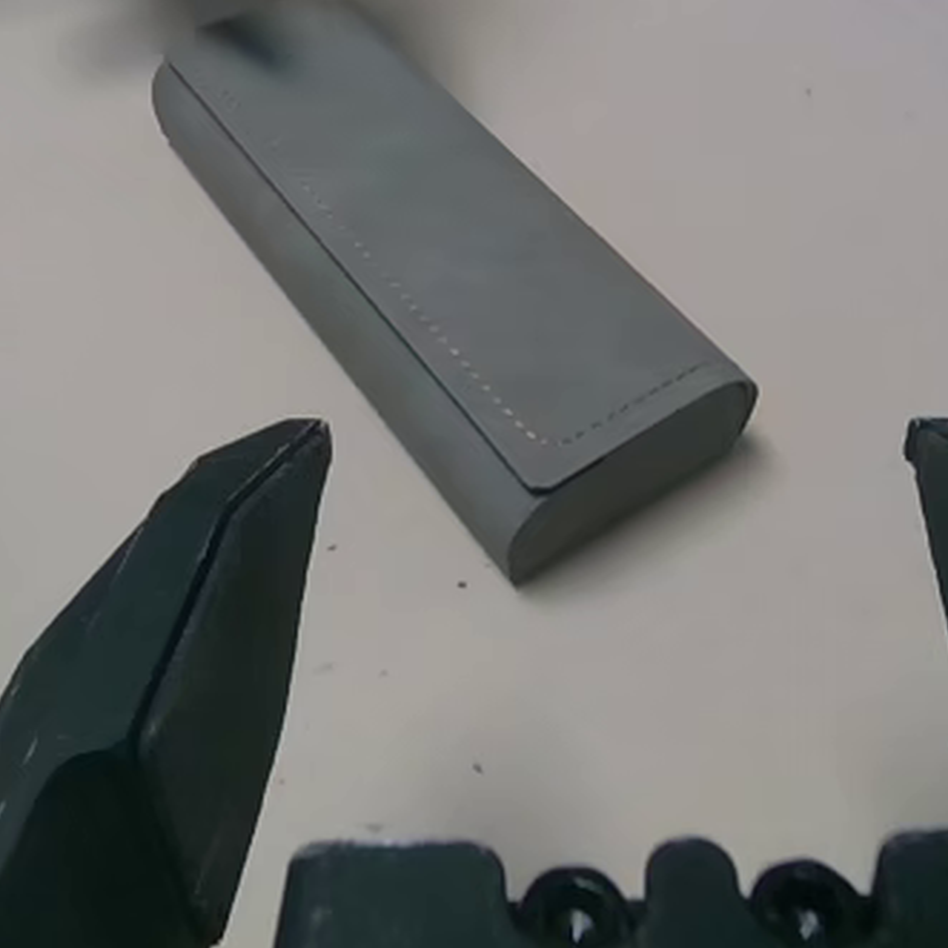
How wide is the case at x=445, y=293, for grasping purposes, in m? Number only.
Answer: 0.056
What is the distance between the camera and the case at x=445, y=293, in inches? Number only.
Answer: 8.5
